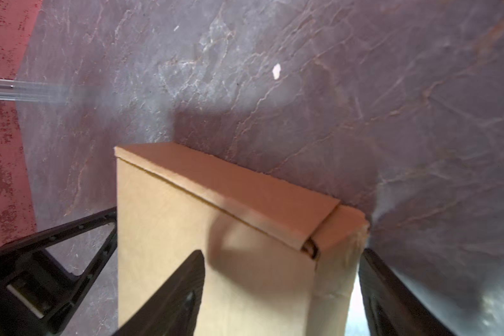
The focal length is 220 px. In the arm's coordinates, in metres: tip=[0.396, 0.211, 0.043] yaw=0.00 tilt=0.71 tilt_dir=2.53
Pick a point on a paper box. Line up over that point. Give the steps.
Paper box: at (279, 239)
Spot straight below the gripper: (276, 261)
Offset right in the picture ≈ 0.009 m
Offset up in the picture ≈ 0.017 m
Picture right, in the arm's axes = (cos(yaw), sin(yaw)) = (cos(0.00), sin(0.00)) = (1.000, 0.000)
Picture up, in the arm's axes = (-sin(yaw), cos(yaw)) = (0.000, 1.000)
Move = offset right * picture right + offset up * picture up = 0.009 * (1.000, 0.000) + 0.017 * (0.000, 1.000) = (0.009, 0.017) m
Target = tip + move = (0.396, 0.211) + (0.009, 0.017) = (0.405, 0.228) m
Length of the move = sqrt(0.009^2 + 0.017^2) = 0.019 m
Lined up before the move (within 0.02 m)? 0.019 < 0.02, so yes
